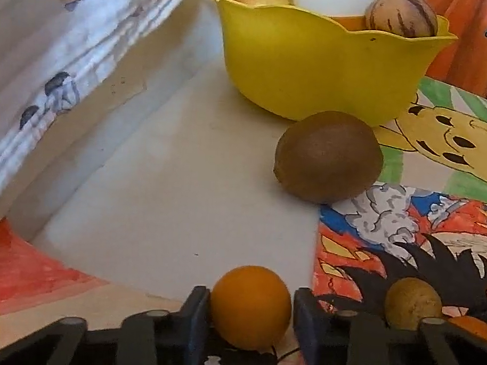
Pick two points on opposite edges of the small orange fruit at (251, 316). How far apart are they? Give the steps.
True size ~ 3.3 cm
Edge pixels: (251, 265), (251, 351)
Size in the image = 351 - 265 = 86 px
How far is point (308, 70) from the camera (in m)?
0.26
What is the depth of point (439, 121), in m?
0.36
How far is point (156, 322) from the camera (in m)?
0.10
